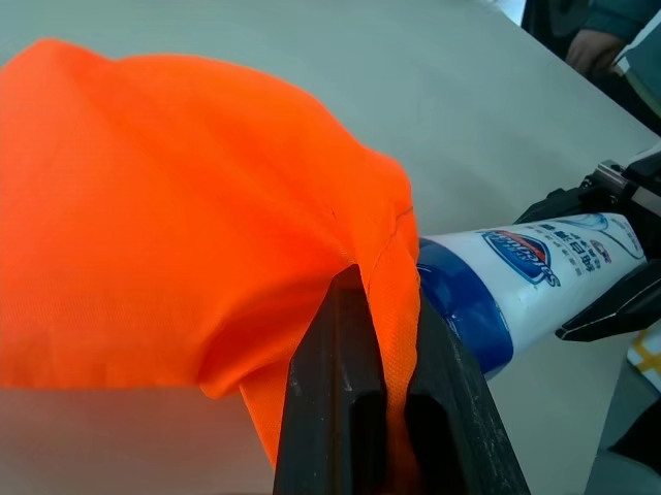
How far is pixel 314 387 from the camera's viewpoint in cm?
6.2

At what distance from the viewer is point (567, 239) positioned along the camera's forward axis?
151mm

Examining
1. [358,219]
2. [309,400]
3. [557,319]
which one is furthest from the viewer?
[557,319]

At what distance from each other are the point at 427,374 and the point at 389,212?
0.038m

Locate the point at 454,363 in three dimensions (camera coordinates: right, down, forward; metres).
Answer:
(0.019, 0.018, 0.063)

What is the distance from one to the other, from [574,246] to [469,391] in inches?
4.55

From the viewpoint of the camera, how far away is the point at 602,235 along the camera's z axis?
16.5 cm

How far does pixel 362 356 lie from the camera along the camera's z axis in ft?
0.212

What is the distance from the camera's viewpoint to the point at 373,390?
2.38 inches

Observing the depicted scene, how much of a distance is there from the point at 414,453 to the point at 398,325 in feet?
0.064

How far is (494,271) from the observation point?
4.55 inches

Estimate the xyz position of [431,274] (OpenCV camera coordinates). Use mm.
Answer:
(25, 6, 102)

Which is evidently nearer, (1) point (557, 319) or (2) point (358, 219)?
(2) point (358, 219)

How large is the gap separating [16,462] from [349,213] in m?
0.106

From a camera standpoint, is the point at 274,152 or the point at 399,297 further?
the point at 274,152

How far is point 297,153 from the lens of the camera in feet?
0.332

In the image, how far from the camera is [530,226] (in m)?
0.154

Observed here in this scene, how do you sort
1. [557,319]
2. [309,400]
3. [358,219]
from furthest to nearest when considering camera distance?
[557,319] → [358,219] → [309,400]

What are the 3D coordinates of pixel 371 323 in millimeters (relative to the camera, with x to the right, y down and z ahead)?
(7, 13, 70)

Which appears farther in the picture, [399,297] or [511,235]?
[511,235]

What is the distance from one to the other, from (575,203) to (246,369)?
21.1 centimetres

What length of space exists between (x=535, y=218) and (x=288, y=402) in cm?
21.8

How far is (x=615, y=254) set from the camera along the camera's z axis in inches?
6.36
